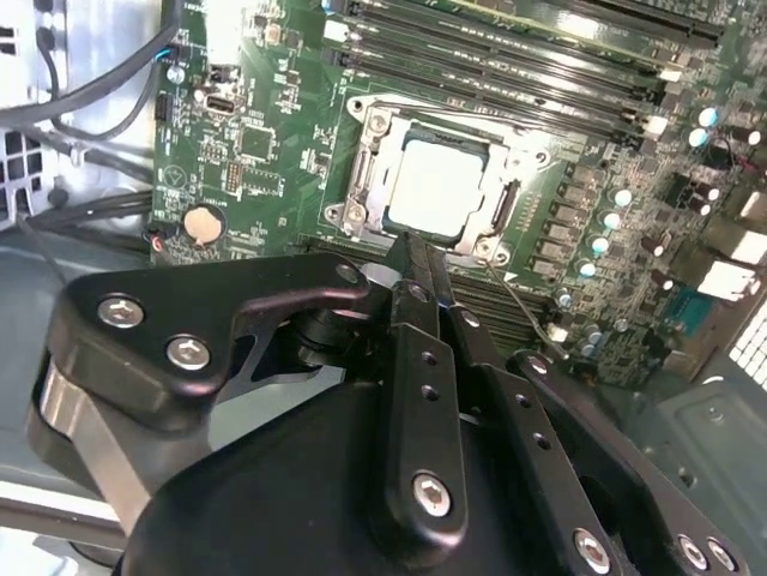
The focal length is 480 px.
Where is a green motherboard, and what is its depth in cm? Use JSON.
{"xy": [563, 143], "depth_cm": 23.5}
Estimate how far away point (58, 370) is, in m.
0.07
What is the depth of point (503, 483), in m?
0.08
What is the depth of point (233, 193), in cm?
25.3
